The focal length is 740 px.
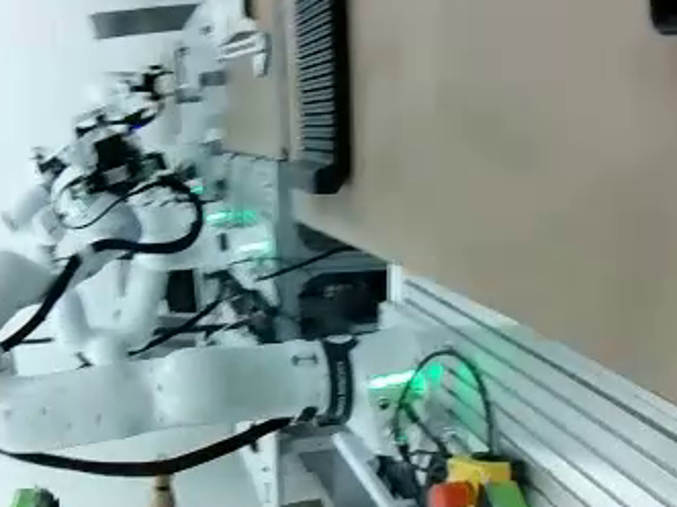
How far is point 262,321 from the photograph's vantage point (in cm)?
228.4

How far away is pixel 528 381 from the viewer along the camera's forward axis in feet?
2.680

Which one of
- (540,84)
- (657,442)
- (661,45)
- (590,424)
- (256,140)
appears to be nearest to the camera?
(661,45)

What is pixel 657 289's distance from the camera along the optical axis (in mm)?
390

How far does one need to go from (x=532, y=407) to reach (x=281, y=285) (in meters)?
1.392

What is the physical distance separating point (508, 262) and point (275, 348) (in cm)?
55.1

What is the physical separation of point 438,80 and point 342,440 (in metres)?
0.857

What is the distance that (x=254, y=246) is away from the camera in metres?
2.191

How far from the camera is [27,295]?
1.094 meters

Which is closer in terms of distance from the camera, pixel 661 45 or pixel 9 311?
pixel 661 45

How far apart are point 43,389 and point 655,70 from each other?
2.791 ft

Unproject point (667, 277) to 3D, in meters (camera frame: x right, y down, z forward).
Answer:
(0.184, 0.011, 0.383)

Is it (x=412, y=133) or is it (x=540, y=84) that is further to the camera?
(x=412, y=133)

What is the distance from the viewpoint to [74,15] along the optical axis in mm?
4981

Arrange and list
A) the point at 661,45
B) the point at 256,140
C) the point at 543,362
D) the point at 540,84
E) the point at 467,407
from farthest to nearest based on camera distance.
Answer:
the point at 256,140
the point at 467,407
the point at 543,362
the point at 540,84
the point at 661,45

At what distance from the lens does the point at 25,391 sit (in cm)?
92.8

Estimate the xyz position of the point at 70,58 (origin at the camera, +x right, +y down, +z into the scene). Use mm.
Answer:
(-1929, -1459, 5028)

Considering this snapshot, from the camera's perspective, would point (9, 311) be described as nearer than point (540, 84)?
No

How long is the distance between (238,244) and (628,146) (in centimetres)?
183.3

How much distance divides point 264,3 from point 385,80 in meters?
1.444

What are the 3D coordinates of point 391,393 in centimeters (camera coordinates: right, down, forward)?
(7.8, 19.8, 103.7)

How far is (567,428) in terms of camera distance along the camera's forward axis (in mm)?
738

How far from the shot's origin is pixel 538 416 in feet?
2.615
